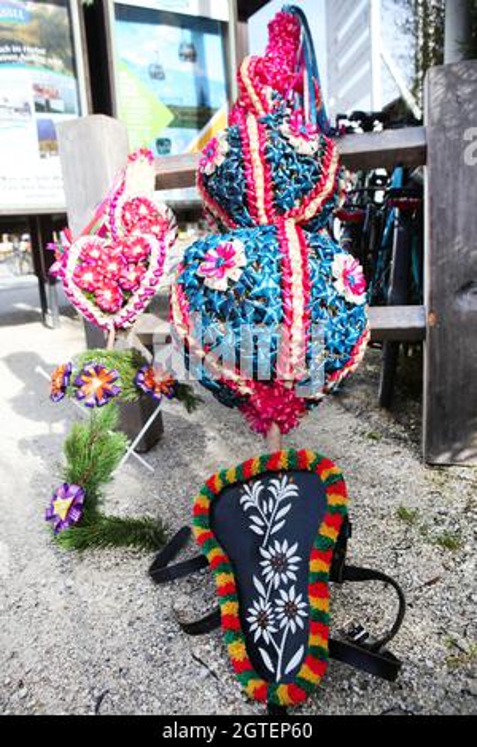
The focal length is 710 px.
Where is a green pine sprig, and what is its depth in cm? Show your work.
Pixel: (93, 479)
Edges: (91, 414), (115, 545)
Apparent size = sqrt((115 - 91)^2 + (545 - 414)^2) = 133 px
Physical size: about 30.5 cm
Distance = focal length * physical size / apparent size = 710 * 30.5 / 133 = 162.8 cm
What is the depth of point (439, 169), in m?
1.777
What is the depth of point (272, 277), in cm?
124.6
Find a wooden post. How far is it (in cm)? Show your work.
Pixel: (89, 162)
Edges: (75, 236), (100, 115)
Apparent size = sqrt((100 - 75)^2 + (236 - 115)^2) = 124 px
Physical size: about 34.0 cm
Distance = focal length * physical size / apparent size = 710 * 34.0 / 124 = 194.7 cm
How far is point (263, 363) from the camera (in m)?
1.288
